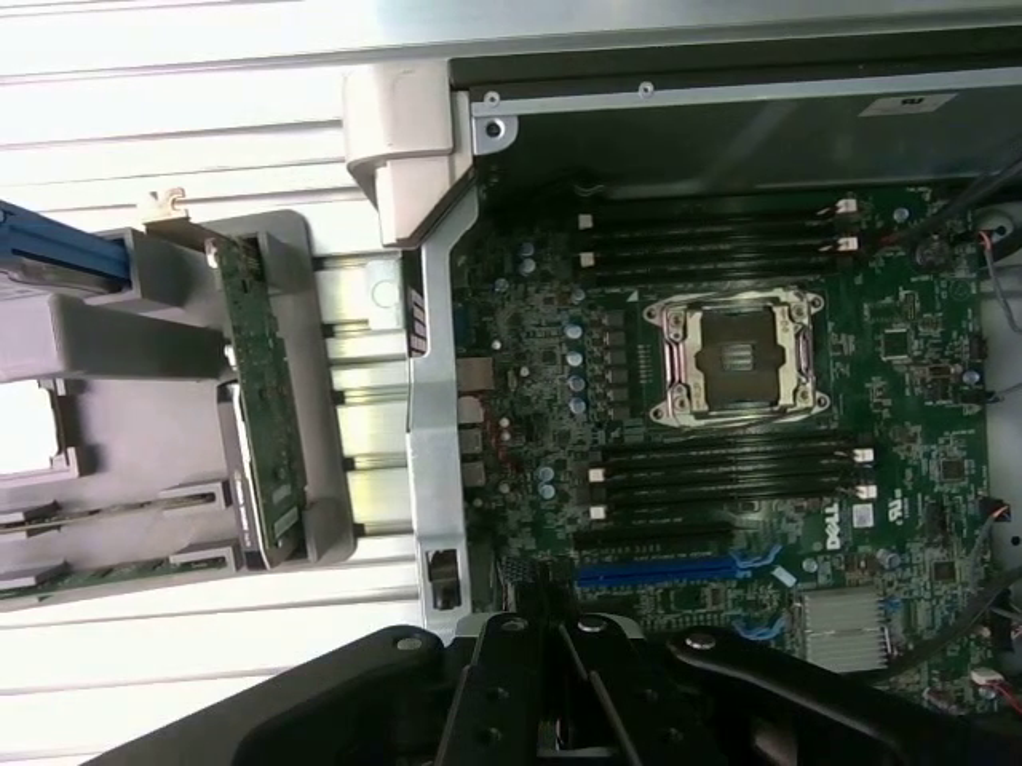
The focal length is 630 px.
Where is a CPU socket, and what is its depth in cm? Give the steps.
Location: (736, 347)
Edge pixels: (664, 362), (811, 353)
Apparent size = √((811 − 664)² + (362 − 353)²) = 147 px
Real size ≈ 8.3 cm
Depth = focal length × real size / apparent size = 630 × 8.3 / 147 = 35.6 cm
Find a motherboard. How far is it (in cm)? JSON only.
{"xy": [722, 398], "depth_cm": 35.0}
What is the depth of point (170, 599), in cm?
37.1
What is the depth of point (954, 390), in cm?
35.4
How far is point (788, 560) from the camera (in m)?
0.36
